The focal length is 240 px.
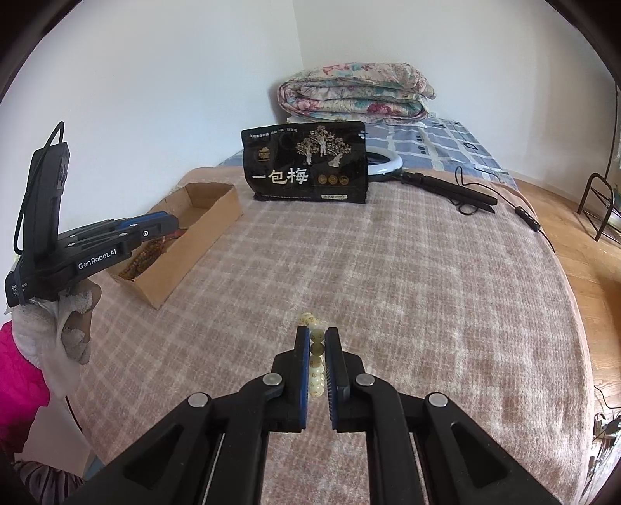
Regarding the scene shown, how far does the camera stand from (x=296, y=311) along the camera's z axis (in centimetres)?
27.4

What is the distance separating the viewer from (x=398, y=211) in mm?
391

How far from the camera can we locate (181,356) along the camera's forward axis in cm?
24.5

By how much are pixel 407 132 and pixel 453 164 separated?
377 millimetres

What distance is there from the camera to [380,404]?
6.6 cm

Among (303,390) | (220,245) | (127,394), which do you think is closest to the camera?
(303,390)

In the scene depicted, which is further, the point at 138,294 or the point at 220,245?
the point at 220,245

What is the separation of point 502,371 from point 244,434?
26.0 centimetres

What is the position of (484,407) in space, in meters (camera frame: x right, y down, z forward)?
(0.168, 0.134, 0.159)

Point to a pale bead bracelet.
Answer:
(316,350)

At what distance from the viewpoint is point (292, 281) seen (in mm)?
305

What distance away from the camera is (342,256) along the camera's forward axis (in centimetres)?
32.8

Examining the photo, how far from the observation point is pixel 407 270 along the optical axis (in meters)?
0.29

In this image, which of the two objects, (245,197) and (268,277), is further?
(245,197)

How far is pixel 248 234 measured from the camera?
392 millimetres

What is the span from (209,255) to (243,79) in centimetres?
89.7

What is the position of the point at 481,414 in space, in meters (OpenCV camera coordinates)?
(0.163, 0.138, 0.155)

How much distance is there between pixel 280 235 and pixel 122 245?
0.860ft
